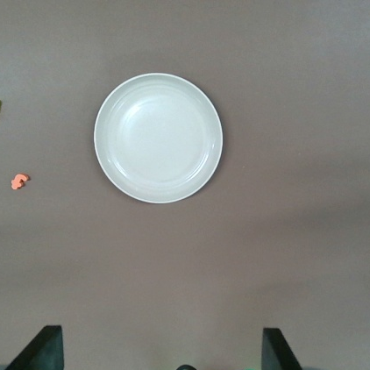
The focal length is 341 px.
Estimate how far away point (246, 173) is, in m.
0.57
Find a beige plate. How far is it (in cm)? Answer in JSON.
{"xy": [158, 137], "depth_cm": 54.2}
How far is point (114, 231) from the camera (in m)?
0.59
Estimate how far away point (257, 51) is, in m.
0.51
